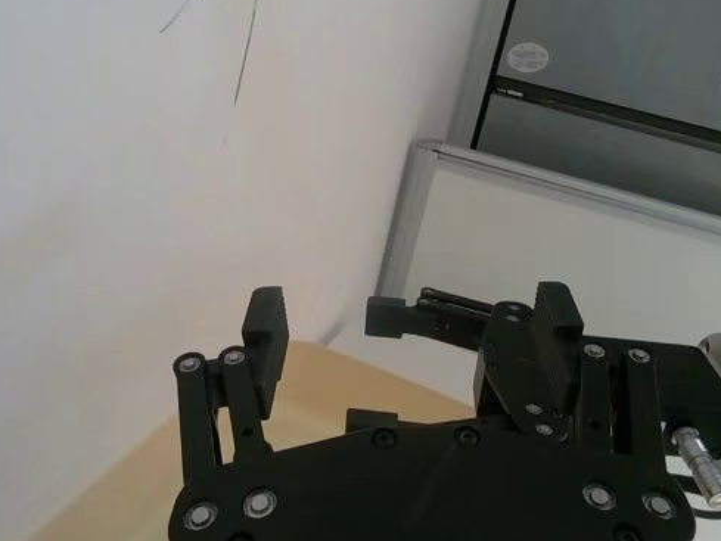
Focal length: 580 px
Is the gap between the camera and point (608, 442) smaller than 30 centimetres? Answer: yes
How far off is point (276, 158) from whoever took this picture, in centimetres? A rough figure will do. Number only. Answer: 50
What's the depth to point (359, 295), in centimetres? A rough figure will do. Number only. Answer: 91
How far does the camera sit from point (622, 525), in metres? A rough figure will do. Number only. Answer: 0.12
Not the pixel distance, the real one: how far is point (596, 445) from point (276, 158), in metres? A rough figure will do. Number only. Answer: 0.41
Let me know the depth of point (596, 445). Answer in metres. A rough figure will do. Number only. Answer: 0.14
